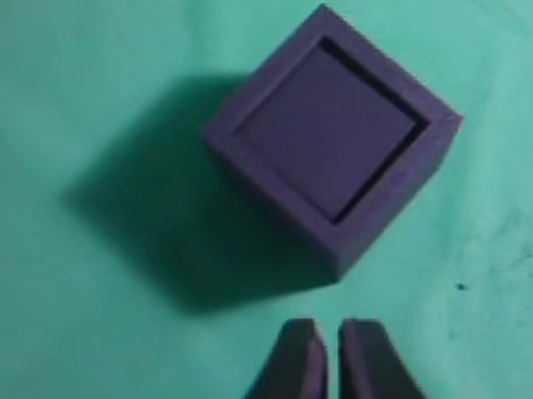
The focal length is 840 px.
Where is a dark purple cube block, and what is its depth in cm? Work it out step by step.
Position in the image: (331, 132)
Endpoints: (269, 202), (401, 70)
Size in the image = sqrt((401 - 269)**2 + (202 - 70)**2) = 187 px
True size ~ 8.2 cm
Distance from the camera = focal length * true size / size in the image = 840 * 8.2 / 187 = 36.8 cm
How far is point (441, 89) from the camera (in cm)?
45.2
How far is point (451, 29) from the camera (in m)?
0.463
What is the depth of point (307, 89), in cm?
36.7
